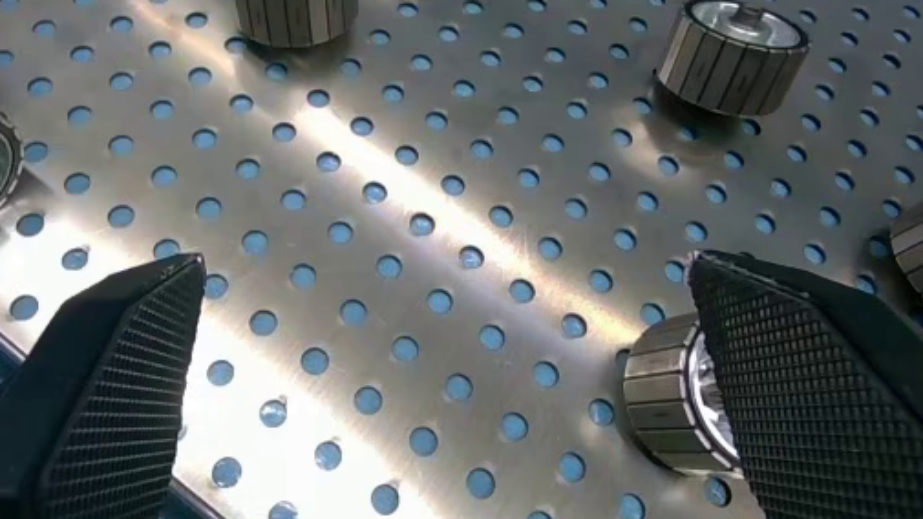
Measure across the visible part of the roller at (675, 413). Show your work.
Actual size: about 3.3 cm
Edge pixels: (650, 328), (694, 475)
Size in pixels = sqrt((694 - 650)^2 + (475 - 328)^2) = 153 px
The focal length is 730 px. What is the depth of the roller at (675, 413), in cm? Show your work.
Depth = focal length * actual size / size in pixels = 730 * 3.3 / 153 = 15.7 cm
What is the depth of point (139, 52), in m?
0.210
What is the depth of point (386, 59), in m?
0.222
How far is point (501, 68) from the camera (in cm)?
22.6
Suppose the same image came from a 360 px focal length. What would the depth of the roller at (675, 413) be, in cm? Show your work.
Depth = focal length * actual size / size in pixels = 360 * 3.3 / 153 = 7.8 cm
